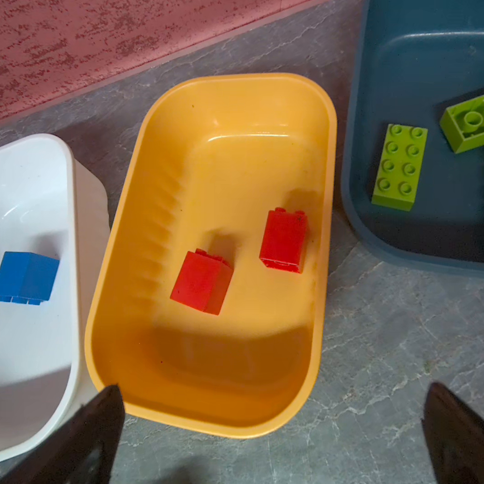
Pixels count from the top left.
Q1. If the red block at (199, 290)'s image x-coordinate (increasing rightward) were mistakenly reported using the lime brick at (399, 167)'s, would the value be too small or too large?
A1. Too large

Q2. Which side of the image, left or right, is farther from the lime brick at (399, 167)?
A2. Left

